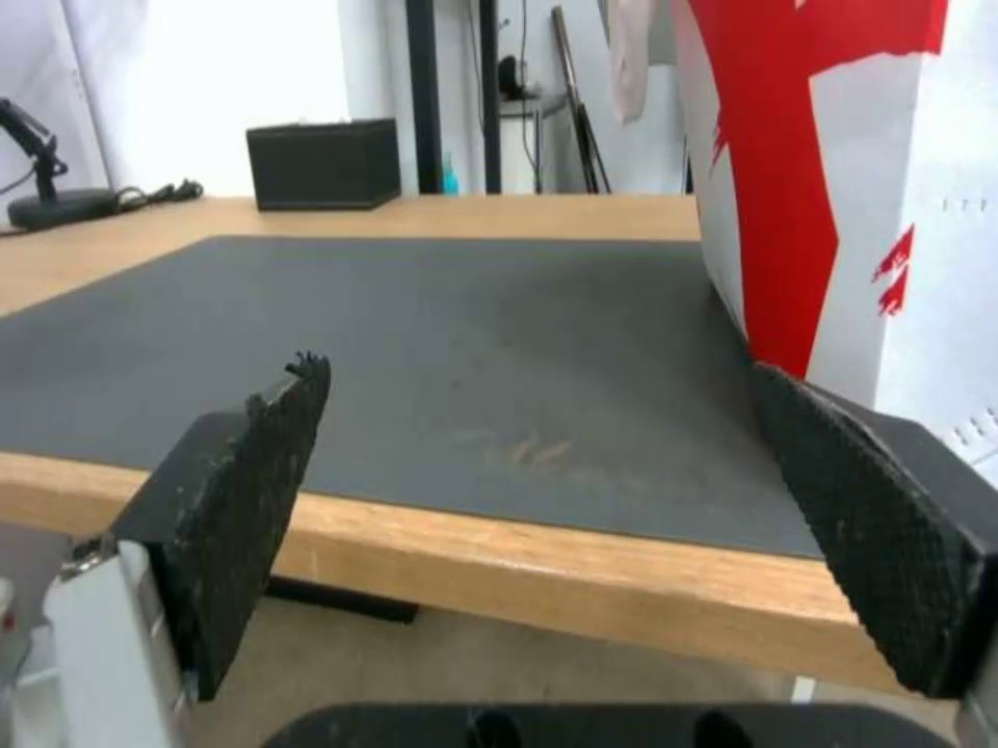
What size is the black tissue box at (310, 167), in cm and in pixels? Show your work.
Real span ≈ 22.6 cm
Endpoints: (253, 171), (398, 162)
Span in pixels = √((398 − 253)² + (171 − 162)²) = 145 px
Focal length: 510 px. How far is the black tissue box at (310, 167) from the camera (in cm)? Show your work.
Depth = focal length × real span / span in pixels = 510 × 22.6 / 145 = 79.5 cm
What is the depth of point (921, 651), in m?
0.077
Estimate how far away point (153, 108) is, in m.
0.945
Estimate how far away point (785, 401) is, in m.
0.112
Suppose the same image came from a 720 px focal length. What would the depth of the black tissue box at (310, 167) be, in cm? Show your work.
Depth = focal length × real span / span in pixels = 720 × 22.6 / 145 = 112.2 cm
